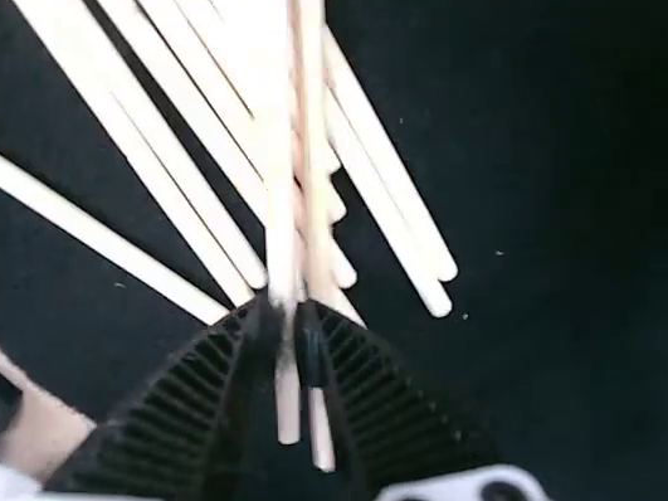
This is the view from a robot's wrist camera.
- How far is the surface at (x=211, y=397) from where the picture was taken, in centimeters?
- approx. 10.0 cm
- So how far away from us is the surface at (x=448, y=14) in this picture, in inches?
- approx. 4.5 in
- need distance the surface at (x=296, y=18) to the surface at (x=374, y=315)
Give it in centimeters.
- approx. 7.2 cm
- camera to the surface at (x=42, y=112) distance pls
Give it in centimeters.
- approx. 12.0 cm
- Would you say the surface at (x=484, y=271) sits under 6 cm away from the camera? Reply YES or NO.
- NO
